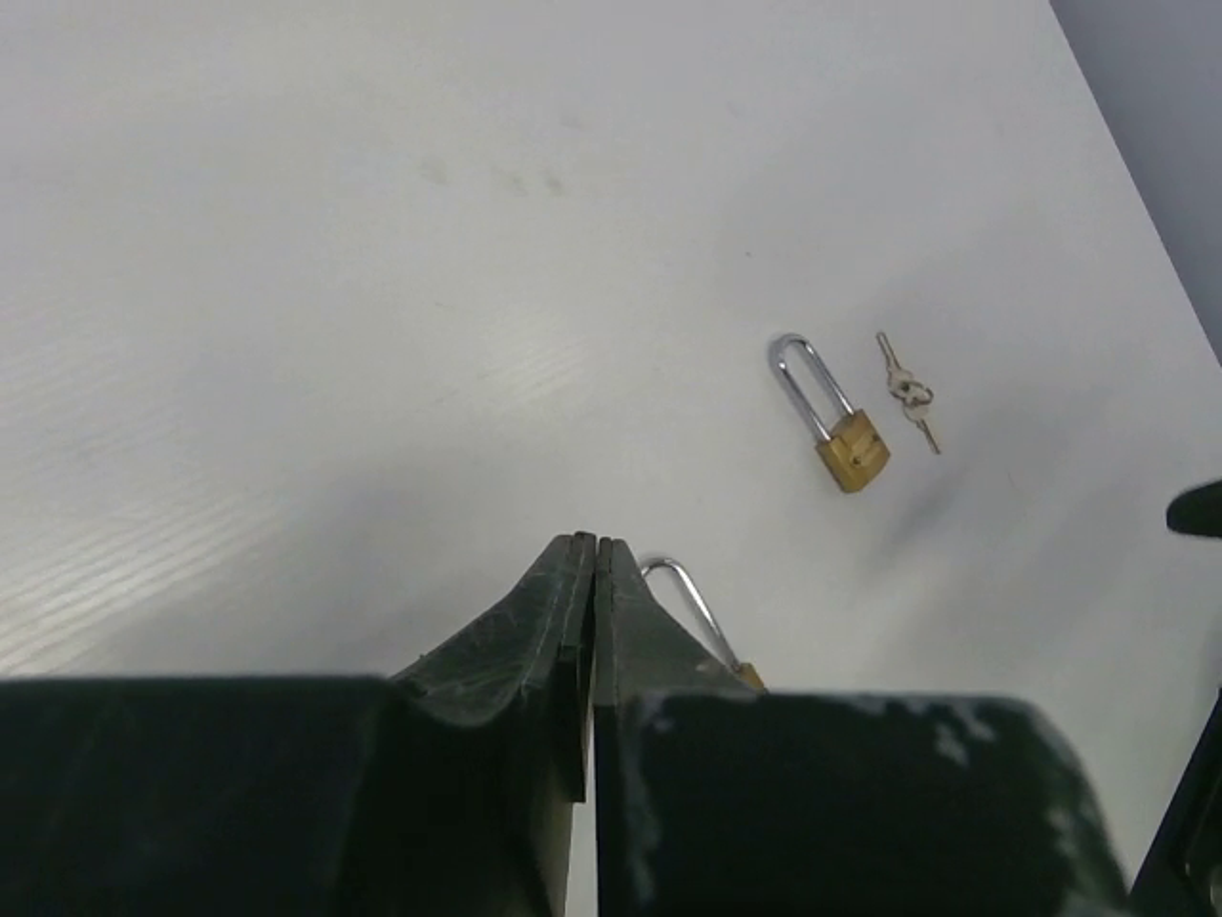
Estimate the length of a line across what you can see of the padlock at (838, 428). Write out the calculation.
Real span: about 7.5 cm
Endpoints: (781, 336), (871, 481)
Apparent span = sqrt((871 - 781)^2 + (481 - 336)^2) = 171 px
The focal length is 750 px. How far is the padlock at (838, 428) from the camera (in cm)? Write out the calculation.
Depth = focal length * real span / apparent span = 750 * 7.5 / 171 = 32.9 cm
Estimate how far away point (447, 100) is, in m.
0.27
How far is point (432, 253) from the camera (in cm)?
25.3
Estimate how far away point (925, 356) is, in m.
0.38
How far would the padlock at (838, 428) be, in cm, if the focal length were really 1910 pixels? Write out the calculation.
Depth = focal length * real span / apparent span = 1910 * 7.5 / 171 = 83.8 cm
